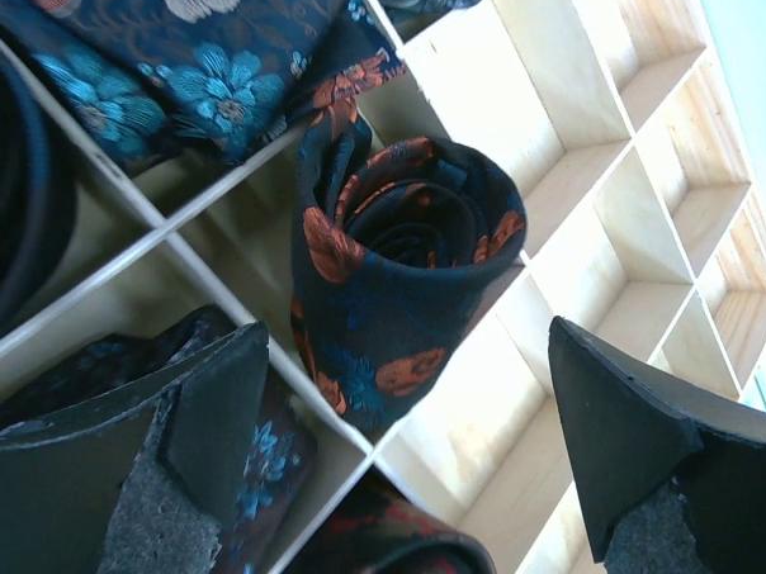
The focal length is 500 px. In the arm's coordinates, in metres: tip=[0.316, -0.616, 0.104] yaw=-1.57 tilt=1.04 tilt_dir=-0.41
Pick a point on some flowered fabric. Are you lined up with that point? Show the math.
Flowered fabric: pixel (376, 532)
Where the gripper would land, going straight down: (407, 333)
Error right in the picture ≈ 0.003 m
Error up in the picture ≈ -0.071 m
Picture right, in the arm's axes = (cos(yaw), sin(yaw)) = (cos(-1.57), sin(-1.57)) = (0.001, -1.000)
Picture up, in the arm's axes = (-sin(yaw), cos(yaw)) = (1.000, 0.001)
Move = error right * picture right + error up * picture up = 0.003 * (0.001, -1.000) + (-0.071) * (1.000, 0.001) = (-0.071, -0.003) m
Goal = tip + move = (0.316, -0.616) + (-0.071, -0.003) = (0.245, -0.619) m
Distance to move = sqrt((-0.071)^2 + (-0.003)^2) = 0.071 m
Lined up (within 0.02 m)? 0.071 >= 0.02, so no
